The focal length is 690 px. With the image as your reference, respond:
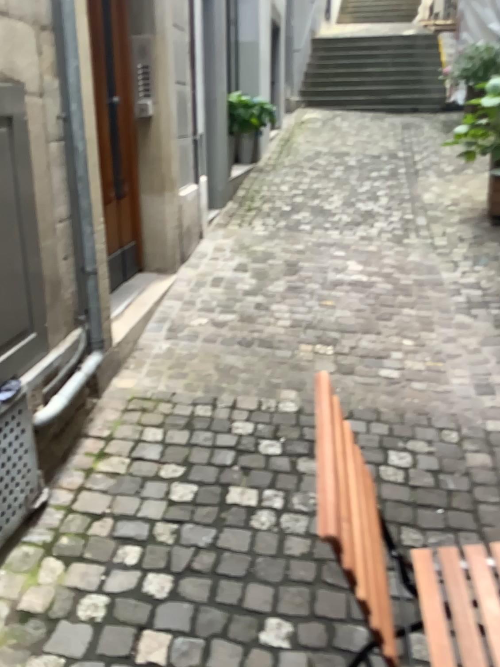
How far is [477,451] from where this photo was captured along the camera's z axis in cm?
257

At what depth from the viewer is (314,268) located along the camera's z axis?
4464 millimetres

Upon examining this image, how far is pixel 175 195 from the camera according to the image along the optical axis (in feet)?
13.7

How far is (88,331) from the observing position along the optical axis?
2.71 m

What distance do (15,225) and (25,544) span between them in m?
0.94

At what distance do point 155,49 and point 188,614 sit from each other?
311 centimetres

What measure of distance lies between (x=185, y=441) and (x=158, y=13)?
2.51 meters

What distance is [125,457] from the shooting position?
2.47 meters

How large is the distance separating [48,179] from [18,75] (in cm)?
36

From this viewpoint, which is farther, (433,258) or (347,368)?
(433,258)

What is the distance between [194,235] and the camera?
4547 mm

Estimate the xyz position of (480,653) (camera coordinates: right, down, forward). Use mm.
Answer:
(426, 593, 1285)

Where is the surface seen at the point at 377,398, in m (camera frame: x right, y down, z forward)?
(0.54, 0.27, 2.93)

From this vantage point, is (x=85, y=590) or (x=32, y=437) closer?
(x=85, y=590)

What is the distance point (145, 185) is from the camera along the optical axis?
4031mm

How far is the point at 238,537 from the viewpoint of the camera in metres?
2.11

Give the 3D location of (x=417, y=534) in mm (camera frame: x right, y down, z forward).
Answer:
(516, 619, 2142)

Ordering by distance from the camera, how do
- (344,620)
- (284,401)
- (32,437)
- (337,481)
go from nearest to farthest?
(337,481) < (344,620) < (32,437) < (284,401)

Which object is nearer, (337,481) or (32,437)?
(337,481)

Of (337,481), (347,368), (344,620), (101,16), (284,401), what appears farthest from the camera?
(101,16)

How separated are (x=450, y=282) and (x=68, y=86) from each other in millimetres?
2648

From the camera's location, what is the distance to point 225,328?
3.56 metres

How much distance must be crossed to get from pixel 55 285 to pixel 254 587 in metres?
1.21
